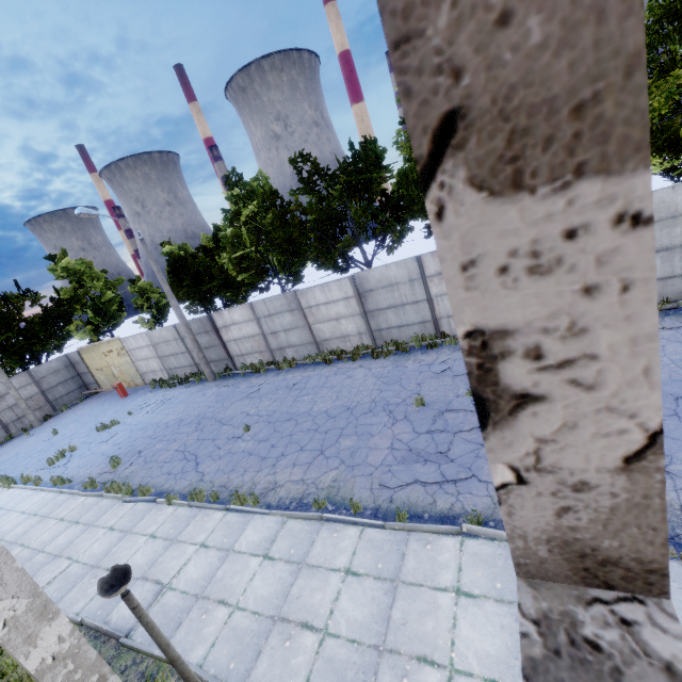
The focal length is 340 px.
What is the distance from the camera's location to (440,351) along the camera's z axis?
13727 millimetres

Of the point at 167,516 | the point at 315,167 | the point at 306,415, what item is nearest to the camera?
the point at 167,516

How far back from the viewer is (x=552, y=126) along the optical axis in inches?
19.1

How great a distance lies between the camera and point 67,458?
16438 mm

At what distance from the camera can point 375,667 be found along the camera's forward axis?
4883mm

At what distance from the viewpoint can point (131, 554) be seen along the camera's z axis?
28.7 ft

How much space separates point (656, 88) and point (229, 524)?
17995 millimetres

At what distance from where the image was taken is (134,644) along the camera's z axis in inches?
248

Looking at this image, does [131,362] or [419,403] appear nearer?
[419,403]

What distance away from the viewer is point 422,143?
1.82ft

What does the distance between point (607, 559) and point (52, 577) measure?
12.8 meters

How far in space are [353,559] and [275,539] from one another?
2.04 meters

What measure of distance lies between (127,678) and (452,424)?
8323mm

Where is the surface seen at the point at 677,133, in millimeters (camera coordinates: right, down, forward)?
(12447, -7674, 12625)

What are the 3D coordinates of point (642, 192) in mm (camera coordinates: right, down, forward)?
(424, -209, 480)

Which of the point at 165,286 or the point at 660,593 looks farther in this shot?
the point at 165,286

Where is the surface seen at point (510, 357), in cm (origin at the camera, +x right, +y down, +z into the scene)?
(32, 3, 65)

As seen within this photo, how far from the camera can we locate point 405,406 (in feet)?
35.6

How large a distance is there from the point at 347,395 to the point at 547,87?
12.6 metres

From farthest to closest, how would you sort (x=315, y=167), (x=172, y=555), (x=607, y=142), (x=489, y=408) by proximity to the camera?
1. (x=315, y=167)
2. (x=172, y=555)
3. (x=489, y=408)
4. (x=607, y=142)

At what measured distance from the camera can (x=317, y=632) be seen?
18.3ft

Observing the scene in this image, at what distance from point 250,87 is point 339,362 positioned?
3414 inches

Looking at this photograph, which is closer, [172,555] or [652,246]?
[652,246]
